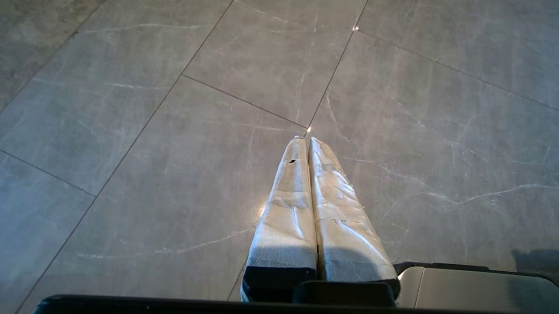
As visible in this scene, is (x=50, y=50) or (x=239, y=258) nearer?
(x=239, y=258)

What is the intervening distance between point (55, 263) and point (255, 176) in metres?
0.529

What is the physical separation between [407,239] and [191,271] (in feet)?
1.847

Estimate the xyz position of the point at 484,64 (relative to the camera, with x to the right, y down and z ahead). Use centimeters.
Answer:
(70.2, -33.2, 96.0)

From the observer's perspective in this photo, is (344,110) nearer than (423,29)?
Yes

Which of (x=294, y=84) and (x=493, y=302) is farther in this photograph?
(x=294, y=84)

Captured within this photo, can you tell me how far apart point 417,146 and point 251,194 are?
0.513 meters

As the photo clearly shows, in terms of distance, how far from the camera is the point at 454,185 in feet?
2.664

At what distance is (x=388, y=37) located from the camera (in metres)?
0.976

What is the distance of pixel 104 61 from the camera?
87.2cm

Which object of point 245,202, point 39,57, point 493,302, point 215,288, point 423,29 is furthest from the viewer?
point 423,29

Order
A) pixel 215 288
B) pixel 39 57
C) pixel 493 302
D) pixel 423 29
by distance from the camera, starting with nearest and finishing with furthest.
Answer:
1. pixel 493 302
2. pixel 215 288
3. pixel 39 57
4. pixel 423 29

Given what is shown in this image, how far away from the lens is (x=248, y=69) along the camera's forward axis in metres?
0.897

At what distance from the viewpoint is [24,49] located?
2.853 ft

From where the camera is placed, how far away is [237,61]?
904mm

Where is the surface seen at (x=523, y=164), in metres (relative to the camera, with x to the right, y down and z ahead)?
(0.738, 0.008, 0.847)

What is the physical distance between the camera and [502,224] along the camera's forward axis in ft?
2.565

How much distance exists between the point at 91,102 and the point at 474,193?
113.9 centimetres

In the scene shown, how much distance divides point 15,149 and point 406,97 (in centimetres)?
114.0

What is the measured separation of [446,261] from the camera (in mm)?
726

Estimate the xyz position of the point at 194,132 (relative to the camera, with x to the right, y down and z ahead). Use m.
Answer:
(-0.243, -0.084, 0.814)

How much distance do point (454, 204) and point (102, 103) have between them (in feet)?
3.450

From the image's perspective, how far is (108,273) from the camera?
685 millimetres
